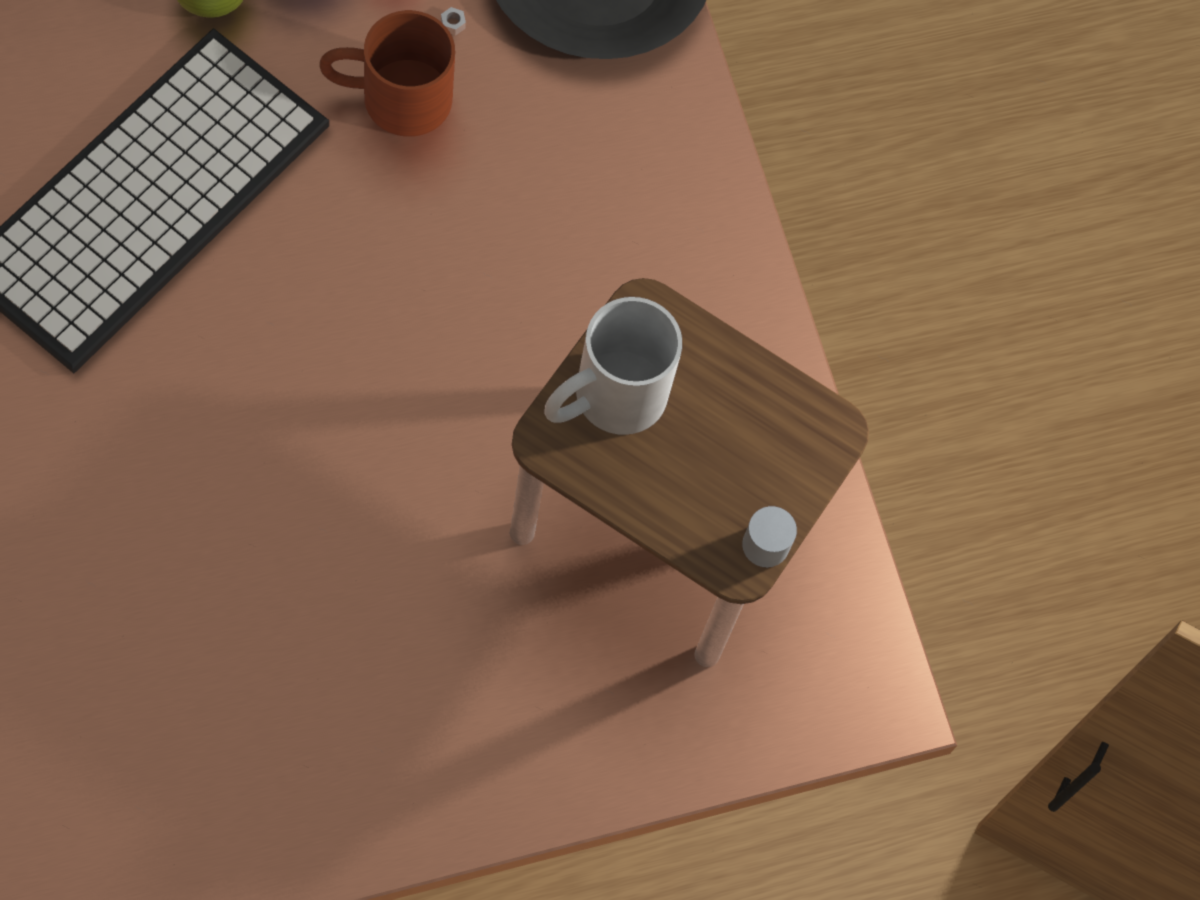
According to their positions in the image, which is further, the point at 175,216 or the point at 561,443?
the point at 175,216

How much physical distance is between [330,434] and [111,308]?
201 mm

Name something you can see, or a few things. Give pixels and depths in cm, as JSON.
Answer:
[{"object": "cylinder", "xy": [769, 536], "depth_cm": 173.2}, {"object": "mug", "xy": [402, 72], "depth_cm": 208.8}]

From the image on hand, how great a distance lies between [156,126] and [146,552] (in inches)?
14.33

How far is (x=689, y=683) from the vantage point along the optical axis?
1.917 meters

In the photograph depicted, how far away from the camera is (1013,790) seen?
104.66 inches

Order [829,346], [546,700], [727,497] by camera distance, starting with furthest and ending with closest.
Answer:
1. [829,346]
2. [546,700]
3. [727,497]

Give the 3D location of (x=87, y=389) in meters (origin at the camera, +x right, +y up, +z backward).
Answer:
(-0.406, 0.048, -1.964)

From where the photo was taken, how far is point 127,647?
189.0cm

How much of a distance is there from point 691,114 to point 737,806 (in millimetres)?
593

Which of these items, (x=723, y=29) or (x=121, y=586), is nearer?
(x=121, y=586)

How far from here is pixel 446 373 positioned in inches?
78.54

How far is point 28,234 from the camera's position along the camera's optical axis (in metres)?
1.990

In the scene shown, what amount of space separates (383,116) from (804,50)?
123.5cm

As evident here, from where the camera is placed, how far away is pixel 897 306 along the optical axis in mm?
3057

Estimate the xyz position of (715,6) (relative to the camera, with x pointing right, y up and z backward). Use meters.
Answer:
(0.149, 0.571, -3.192)

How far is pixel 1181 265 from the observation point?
10.207 ft

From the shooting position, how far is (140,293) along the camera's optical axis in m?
1.983
